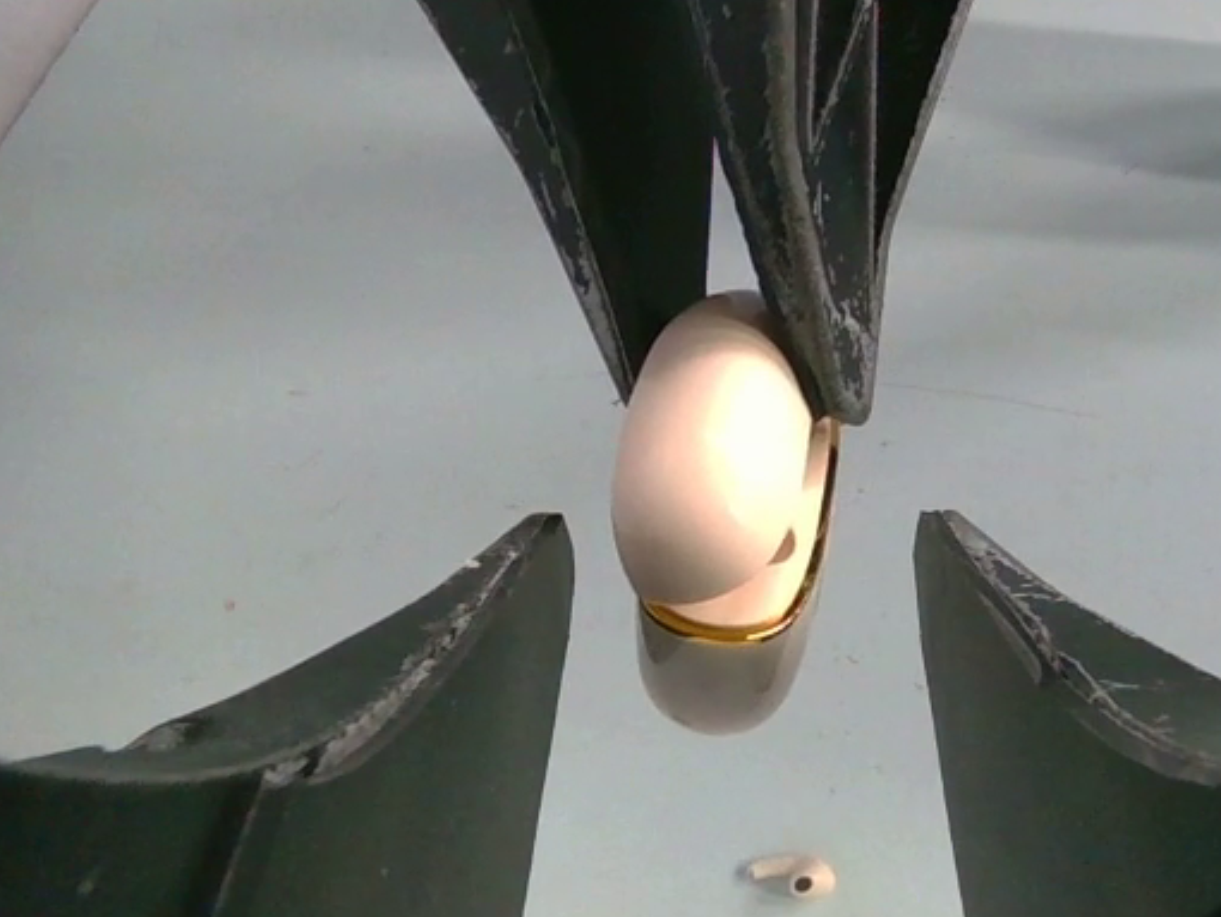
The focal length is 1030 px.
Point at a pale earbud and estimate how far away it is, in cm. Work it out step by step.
Location: (798, 872)
Opposite edges: (743, 876), (834, 876)
Apparent size = 834 - 743 = 91 px
Real size: about 3.4 cm
Distance from the camera = focal length * real size / apparent size = 1030 * 3.4 / 91 = 38.5 cm
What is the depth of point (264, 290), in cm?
52.3
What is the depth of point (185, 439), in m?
0.484
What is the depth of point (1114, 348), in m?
0.481
